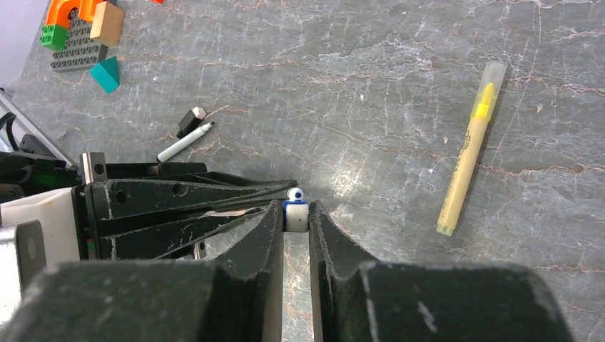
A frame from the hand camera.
What is the distance between the camera and the spot at pixel 381,168? (in cm)

Somewhere near 23.6 cm.

What is the distance between the camera and the spot at pixel 432,154? (in cm)

Somewhere near 22.1 cm.

What is the distance between the camera and the spot at pixel 122,139? (in cm)

Somewhere near 39.2 cm.

What is the distance between the camera and the spot at pixel 489,328? (in cm)

Somewhere near 3.0 cm.

What is the distance between the camera and the spot at pixel 412,144? (in cm)

Somewhere near 22.8 cm.

What is the distance between the camera and the spot at pixel 248,192? (in cm)

Somewhere near 20.9 cm.

Quick check: how far is the spot at pixel 489,328 from the spot at pixel 248,192? (in cm)

They're about 18.6 cm apart.

What's the distance to the spot at pixel 455,162 from the camera position? (in cm)

Close to 21.3 cm.

